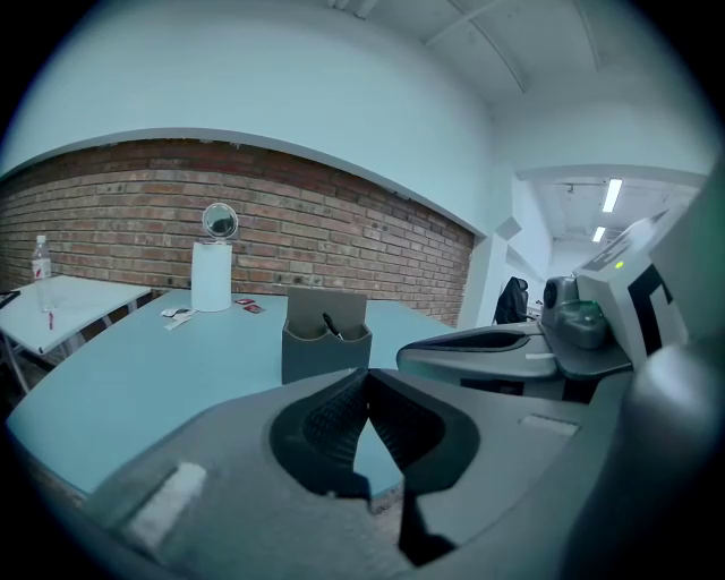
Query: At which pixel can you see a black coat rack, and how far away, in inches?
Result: Not visible.
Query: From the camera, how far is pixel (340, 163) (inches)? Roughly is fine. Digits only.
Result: 26
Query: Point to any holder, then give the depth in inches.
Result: (325, 344), 11 in
